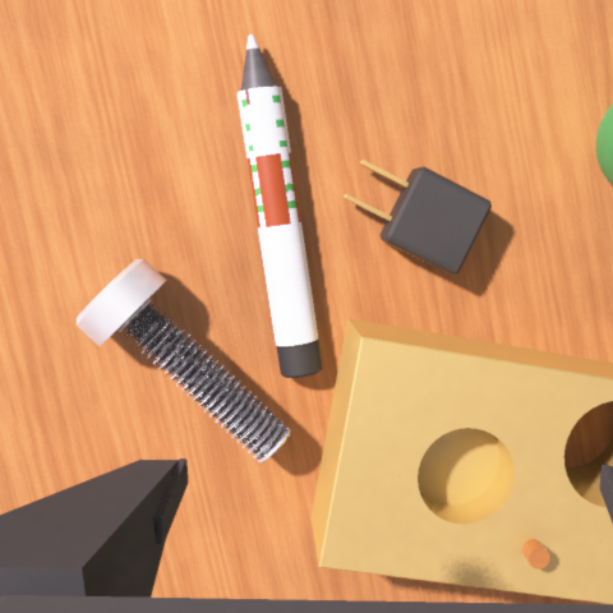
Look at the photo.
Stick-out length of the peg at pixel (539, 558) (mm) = 7 millimeters
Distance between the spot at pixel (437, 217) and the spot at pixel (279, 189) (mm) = 53 millimeters
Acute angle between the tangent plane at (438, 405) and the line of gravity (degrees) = 90°
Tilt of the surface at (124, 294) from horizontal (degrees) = 19°
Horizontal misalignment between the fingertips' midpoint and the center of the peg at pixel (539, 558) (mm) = 89 millimeters
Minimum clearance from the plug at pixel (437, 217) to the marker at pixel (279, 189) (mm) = 15 millimeters
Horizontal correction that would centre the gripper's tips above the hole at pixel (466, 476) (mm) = 56 millimeters
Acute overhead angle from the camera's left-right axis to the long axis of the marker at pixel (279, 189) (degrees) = 82°
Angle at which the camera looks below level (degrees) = 83°
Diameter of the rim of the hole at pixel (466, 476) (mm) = 31 millimeters
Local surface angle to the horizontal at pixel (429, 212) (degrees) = 0°
